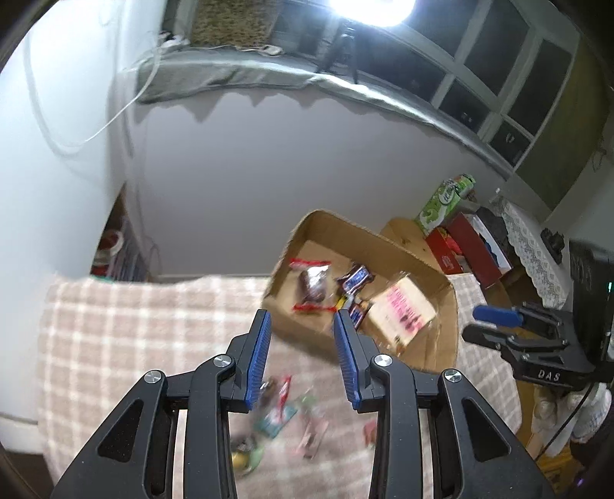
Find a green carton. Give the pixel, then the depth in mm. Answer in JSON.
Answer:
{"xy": [445, 202], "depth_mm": 810}

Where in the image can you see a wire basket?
(118,264)

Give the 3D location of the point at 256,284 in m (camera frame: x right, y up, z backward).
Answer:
(-0.061, -0.038, -0.307)

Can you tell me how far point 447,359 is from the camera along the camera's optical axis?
0.249 metres

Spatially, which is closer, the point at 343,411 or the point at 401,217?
the point at 343,411

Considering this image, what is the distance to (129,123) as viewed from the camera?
1.284 feet

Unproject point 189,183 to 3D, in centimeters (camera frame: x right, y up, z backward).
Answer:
(-31.9, 20.2, -59.4)

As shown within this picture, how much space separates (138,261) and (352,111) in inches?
33.76

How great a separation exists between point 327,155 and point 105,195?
0.599 meters

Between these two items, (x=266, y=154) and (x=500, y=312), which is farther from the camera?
(x=266, y=154)

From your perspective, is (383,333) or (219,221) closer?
(383,333)

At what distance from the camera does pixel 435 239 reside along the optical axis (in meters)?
0.854

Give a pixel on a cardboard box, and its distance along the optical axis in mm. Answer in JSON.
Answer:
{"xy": [383, 242], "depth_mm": 334}

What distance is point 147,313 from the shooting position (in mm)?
232

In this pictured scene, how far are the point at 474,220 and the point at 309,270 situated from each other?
907 millimetres

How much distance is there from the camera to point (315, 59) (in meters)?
0.663

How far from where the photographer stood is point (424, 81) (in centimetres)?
108.8

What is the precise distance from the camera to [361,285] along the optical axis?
325mm

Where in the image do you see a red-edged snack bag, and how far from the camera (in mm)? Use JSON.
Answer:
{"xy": [313, 286], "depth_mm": 283}

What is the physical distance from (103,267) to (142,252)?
0.285m

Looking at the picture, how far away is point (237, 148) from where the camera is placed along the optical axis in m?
0.550

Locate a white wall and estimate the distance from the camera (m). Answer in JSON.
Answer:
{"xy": [269, 164], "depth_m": 0.614}
